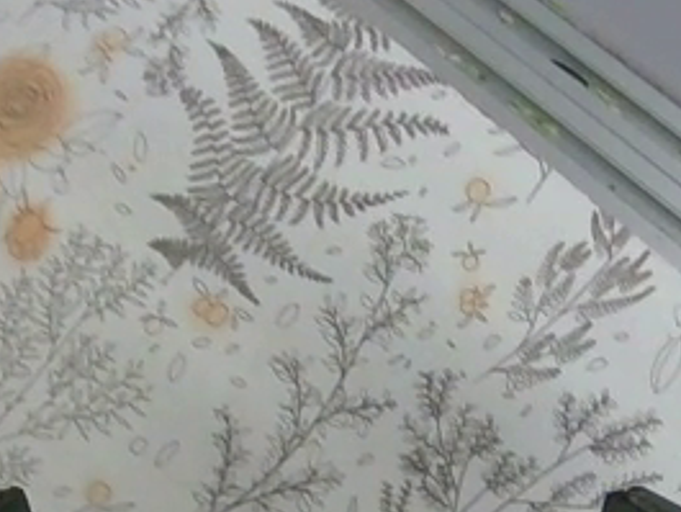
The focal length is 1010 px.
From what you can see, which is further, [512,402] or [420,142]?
[420,142]

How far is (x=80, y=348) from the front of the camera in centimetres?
37.6

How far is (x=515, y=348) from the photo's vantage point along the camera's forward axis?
35.5 centimetres

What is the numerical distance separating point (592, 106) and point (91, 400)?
8.42 inches

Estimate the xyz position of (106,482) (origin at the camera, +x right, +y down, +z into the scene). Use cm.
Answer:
(-8.5, 8.2, 35.8)

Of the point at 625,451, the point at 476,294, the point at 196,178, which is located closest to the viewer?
the point at 625,451

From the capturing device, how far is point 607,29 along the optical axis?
37.8 centimetres

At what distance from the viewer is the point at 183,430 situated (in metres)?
0.36

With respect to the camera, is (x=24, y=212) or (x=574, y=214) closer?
(x=574, y=214)

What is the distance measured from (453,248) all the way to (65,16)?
0.19 metres

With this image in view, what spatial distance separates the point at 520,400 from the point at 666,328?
0.06 metres

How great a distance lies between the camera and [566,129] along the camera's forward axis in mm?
380

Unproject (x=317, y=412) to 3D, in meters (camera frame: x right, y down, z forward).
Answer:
(-0.008, 0.056, 0.356)

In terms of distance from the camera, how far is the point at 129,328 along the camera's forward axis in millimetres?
376

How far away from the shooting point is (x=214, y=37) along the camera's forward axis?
41.2 centimetres

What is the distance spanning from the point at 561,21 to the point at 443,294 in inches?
4.39

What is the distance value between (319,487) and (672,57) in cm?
19.5

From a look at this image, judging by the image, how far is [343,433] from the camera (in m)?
0.35

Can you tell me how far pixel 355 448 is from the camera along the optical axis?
0.35 meters

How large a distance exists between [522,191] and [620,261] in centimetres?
4.3

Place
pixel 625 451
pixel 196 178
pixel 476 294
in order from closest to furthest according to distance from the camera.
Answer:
1. pixel 625 451
2. pixel 476 294
3. pixel 196 178

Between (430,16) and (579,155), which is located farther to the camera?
(430,16)

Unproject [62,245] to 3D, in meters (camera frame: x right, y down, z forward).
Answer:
(-0.107, -0.003, 0.391)
